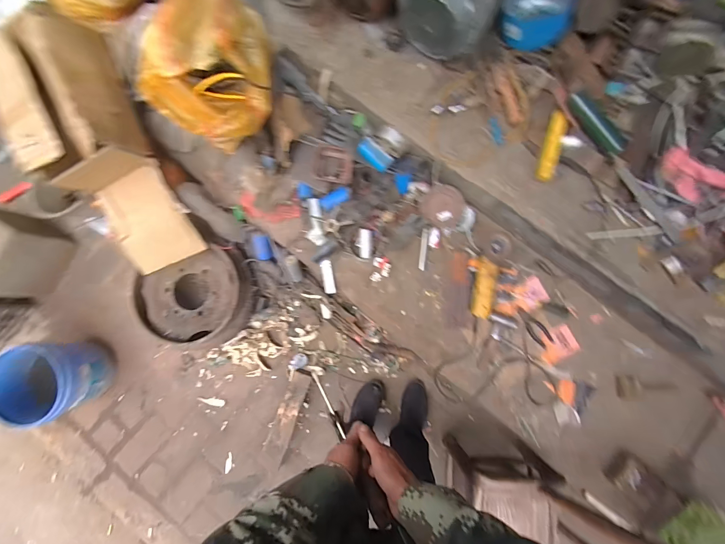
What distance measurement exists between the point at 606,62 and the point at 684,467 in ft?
4.258

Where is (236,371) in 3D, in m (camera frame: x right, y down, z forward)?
(-0.511, 0.403, 1.376)

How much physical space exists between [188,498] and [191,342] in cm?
66.1

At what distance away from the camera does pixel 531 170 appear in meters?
1.066

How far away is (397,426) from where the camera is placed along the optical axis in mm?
1277

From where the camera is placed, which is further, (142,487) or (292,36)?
(142,487)

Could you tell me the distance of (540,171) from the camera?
1.042 metres

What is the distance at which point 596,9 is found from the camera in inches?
40.35

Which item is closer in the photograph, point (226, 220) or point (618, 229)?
point (618, 229)

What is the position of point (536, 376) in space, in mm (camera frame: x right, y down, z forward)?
(583, 352, 1141)

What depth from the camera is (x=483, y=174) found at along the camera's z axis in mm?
1100

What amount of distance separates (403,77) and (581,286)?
0.901 m

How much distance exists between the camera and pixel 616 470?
3.524ft

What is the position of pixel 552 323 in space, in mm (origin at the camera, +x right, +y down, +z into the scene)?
(674, 183, 1207)

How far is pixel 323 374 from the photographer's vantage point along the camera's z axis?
135.0 centimetres

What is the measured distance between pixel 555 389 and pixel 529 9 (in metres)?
1.242

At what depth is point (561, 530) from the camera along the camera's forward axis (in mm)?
985

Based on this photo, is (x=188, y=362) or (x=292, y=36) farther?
(x=188, y=362)

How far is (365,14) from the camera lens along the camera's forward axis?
1.074 m

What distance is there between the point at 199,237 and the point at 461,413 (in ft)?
3.901

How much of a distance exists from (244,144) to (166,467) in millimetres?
1316
